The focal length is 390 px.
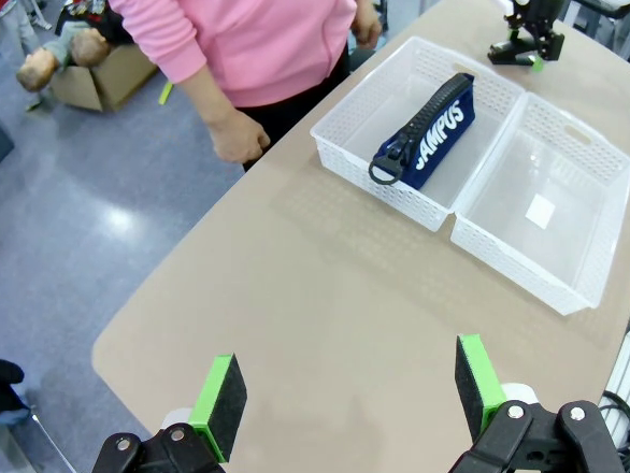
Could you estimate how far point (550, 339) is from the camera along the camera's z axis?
43.2 centimetres

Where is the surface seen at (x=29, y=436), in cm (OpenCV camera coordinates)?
(-122.2, 84.4, 118.1)

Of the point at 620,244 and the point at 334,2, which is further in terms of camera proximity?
the point at 334,2

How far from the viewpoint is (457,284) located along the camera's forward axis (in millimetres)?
476

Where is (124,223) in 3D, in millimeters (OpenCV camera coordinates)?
(-862, -64, 1624)

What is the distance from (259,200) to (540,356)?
435mm

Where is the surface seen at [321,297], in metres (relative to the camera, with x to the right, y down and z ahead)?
(0.009, 0.075, 0.480)

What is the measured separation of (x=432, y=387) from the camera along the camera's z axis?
0.420 m

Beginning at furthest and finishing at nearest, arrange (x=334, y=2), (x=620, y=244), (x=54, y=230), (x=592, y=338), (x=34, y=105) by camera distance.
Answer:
(x=34, y=105), (x=54, y=230), (x=334, y=2), (x=620, y=244), (x=592, y=338)

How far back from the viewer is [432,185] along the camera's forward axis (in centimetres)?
54.2

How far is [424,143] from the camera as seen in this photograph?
1.688ft

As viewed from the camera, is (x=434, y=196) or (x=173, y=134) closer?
(x=434, y=196)

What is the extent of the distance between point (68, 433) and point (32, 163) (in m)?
1.566

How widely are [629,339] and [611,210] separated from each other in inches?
10.88

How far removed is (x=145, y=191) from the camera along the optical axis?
169.3 cm

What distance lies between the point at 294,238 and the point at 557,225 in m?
0.387

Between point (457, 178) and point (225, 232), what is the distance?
342 millimetres

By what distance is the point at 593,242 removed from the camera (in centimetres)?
47.1

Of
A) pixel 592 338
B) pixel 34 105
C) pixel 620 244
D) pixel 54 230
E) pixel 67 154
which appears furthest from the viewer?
pixel 34 105

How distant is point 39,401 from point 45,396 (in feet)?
0.154

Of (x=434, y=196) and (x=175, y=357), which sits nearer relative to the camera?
(x=175, y=357)

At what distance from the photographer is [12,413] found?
1.104m

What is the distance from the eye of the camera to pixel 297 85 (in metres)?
0.718
